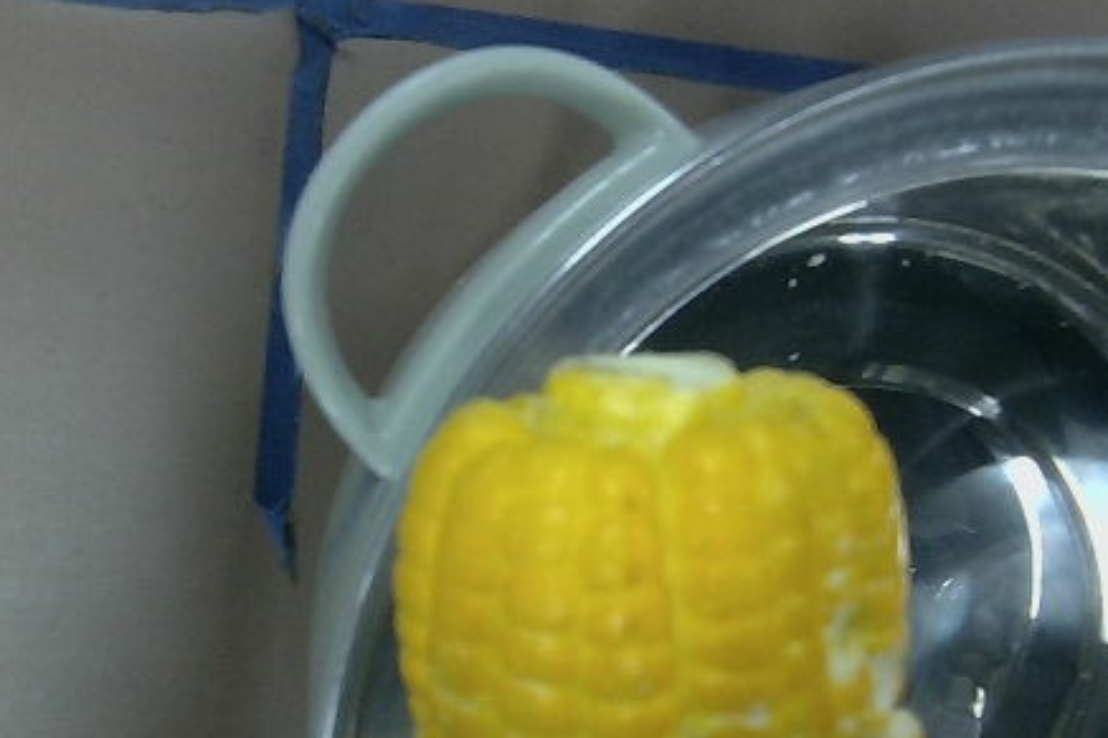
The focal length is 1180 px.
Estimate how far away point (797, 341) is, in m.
0.274
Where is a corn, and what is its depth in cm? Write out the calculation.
Position in the image: (652, 549)
Opposite edges: (418, 731), (898, 691)
Apparent size = sqrt((898 - 418)**2 + (731 - 691)**2) = 482 px
Real size ~ 4.9 cm
Depth = focal length * real size / apparent size = 1180 * 4.9 / 482 = 12.0 cm
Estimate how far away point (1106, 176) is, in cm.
20.6
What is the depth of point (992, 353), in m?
0.278
